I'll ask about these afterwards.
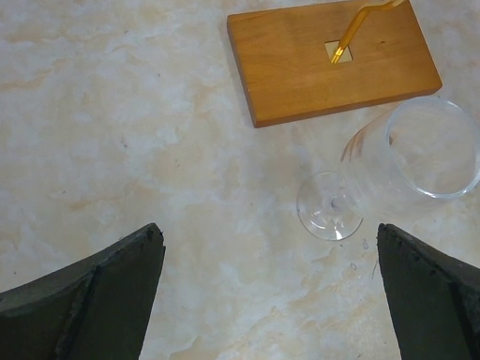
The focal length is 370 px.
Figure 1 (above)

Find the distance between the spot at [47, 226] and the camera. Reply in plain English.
The distance from the camera to the spot at [47, 226] is 13.1 inches.
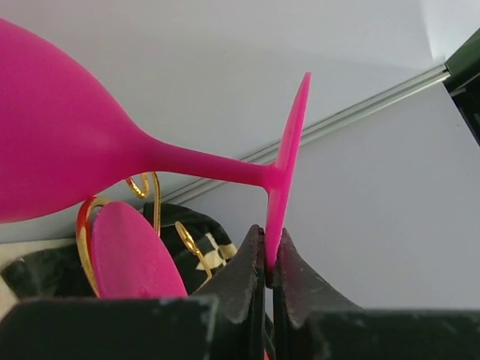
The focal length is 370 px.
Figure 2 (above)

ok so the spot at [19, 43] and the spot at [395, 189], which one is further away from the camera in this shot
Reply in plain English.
Of the spot at [19, 43] and the spot at [395, 189], the one with the larger depth is the spot at [395, 189].
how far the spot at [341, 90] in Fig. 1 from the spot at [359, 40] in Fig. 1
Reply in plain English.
The 3D distance between the spot at [341, 90] in Fig. 1 and the spot at [359, 40] in Fig. 1 comes to 2.6 inches.
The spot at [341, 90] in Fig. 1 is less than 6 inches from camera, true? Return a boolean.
false
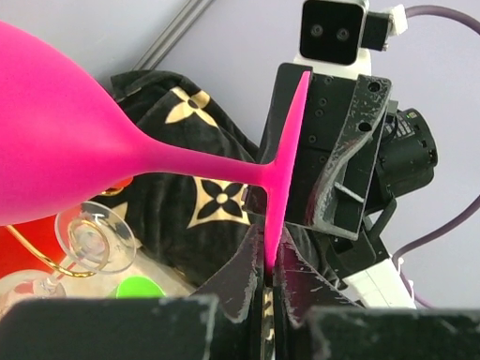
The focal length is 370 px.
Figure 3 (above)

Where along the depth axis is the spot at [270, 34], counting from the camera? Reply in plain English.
In camera coordinates, the spot at [270, 34] has a depth of 31.5 inches.
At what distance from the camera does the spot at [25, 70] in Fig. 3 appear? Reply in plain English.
The z-distance from the camera to the spot at [25, 70] in Fig. 3 is 4.6 inches.
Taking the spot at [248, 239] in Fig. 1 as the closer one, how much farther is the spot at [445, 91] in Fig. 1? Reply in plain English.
The front-to-back separation from the spot at [248, 239] in Fig. 1 back to the spot at [445, 91] in Fig. 1 is 2.4 inches.
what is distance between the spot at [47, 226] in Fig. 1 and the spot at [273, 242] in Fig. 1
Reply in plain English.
A string stretched from the spot at [47, 226] in Fig. 1 to the spot at [273, 242] in Fig. 1 would measure 7.9 inches.
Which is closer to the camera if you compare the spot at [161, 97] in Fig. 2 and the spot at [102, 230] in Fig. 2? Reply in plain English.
In the comparison between the spot at [161, 97] in Fig. 2 and the spot at [102, 230] in Fig. 2, the closer to the camera is the spot at [102, 230] in Fig. 2.
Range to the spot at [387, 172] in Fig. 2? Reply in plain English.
Relative to the camera, the spot at [387, 172] in Fig. 2 sits at a depth of 32.9 inches.
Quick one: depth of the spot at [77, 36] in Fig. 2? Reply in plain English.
Judging by eye, the spot at [77, 36] in Fig. 2 is 10.5 inches from the camera.
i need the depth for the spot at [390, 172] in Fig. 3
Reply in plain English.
Relative to the camera, the spot at [390, 172] in Fig. 3 sits at a depth of 11.6 inches.
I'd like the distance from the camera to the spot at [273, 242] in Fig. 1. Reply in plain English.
Relative to the camera, the spot at [273, 242] in Fig. 1 sits at a depth of 13.6 inches.
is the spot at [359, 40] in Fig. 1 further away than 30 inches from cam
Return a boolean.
false
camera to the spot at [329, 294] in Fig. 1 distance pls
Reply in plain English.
The camera sees the spot at [329, 294] in Fig. 1 at a depth of 13.3 inches.
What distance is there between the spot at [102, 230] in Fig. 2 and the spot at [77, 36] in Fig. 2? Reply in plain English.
Measured point to point, the spot at [102, 230] in Fig. 2 and the spot at [77, 36] in Fig. 2 are 8.0 inches apart.
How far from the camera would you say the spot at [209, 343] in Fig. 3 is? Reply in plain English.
The spot at [209, 343] in Fig. 3 sits 1.3 inches from the camera.
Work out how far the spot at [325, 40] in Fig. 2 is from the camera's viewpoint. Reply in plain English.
The z-distance from the camera to the spot at [325, 40] in Fig. 2 is 18.0 inches.
